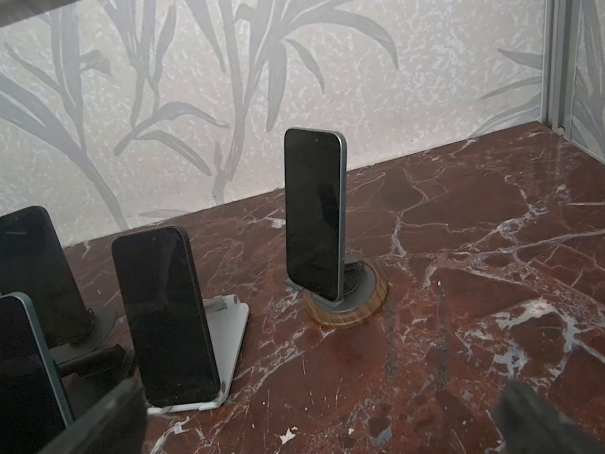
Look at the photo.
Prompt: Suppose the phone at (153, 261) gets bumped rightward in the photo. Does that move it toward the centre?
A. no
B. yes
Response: B

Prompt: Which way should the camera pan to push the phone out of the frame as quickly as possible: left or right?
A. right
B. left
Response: A

